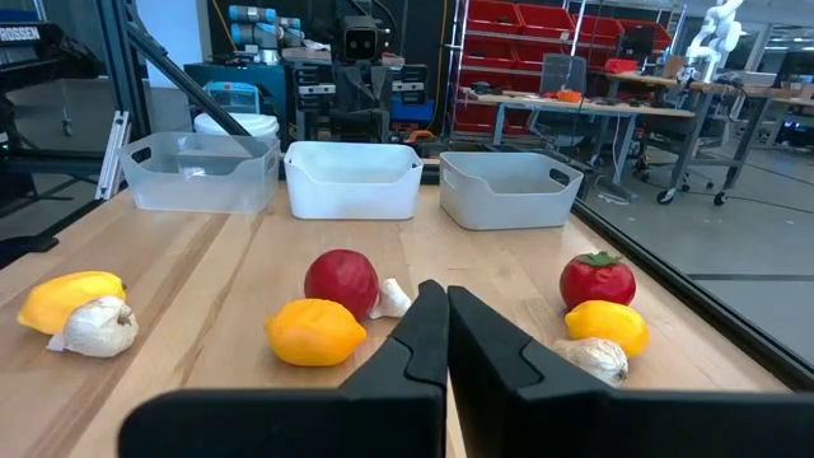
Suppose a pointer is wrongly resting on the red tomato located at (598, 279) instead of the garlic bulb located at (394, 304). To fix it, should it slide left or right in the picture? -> left
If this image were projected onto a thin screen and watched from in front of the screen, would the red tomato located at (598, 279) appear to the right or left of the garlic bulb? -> right
